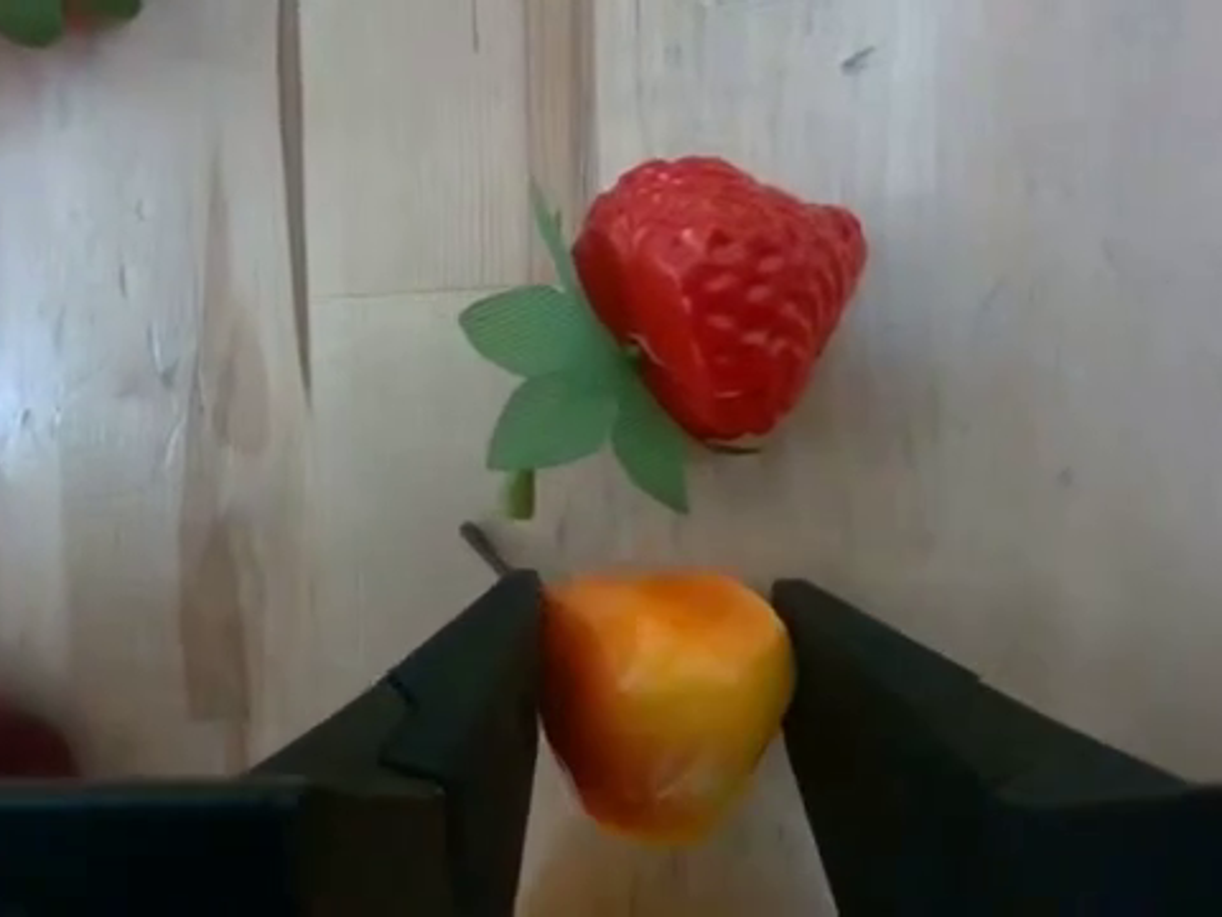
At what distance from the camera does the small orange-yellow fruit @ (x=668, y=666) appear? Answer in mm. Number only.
85

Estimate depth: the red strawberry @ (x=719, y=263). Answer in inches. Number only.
3.2

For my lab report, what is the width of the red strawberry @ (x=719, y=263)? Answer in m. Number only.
0.028

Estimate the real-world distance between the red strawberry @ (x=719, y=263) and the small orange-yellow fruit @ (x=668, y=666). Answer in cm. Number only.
4.1

